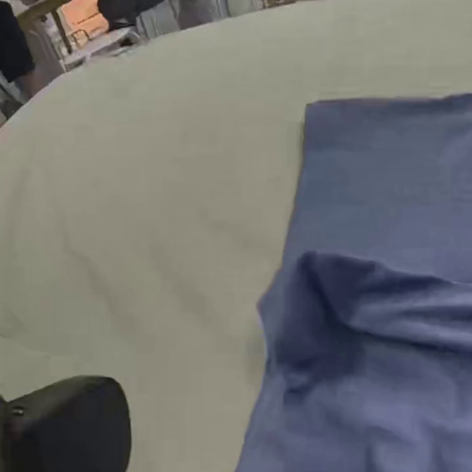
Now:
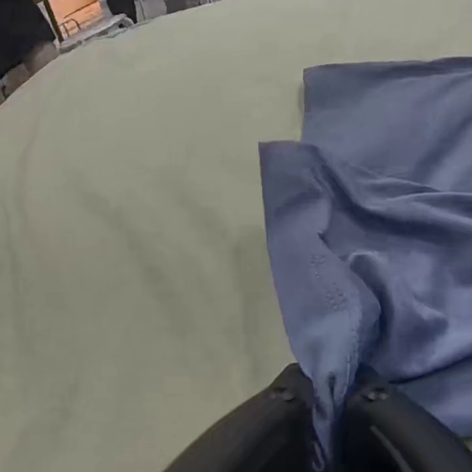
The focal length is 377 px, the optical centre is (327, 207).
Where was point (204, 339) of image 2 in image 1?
[191, 425]
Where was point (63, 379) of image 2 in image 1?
hidden
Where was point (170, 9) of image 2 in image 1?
[178, 23]
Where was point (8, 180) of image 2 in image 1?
[4, 214]
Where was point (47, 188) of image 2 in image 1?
[40, 231]
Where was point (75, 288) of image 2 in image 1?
[65, 351]
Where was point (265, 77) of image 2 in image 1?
[263, 113]
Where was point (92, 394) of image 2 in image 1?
hidden
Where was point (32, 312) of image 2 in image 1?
[25, 372]
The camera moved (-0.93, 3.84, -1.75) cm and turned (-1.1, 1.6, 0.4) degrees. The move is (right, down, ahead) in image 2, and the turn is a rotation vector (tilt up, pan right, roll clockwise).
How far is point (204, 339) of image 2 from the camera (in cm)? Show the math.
In image 1: (191, 425)
Lens distortion: too large to triangulate
Depth ~ 17.5 cm
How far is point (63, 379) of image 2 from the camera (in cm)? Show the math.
In image 1: hidden, so can't triangulate
Depth ~ 16.4 cm
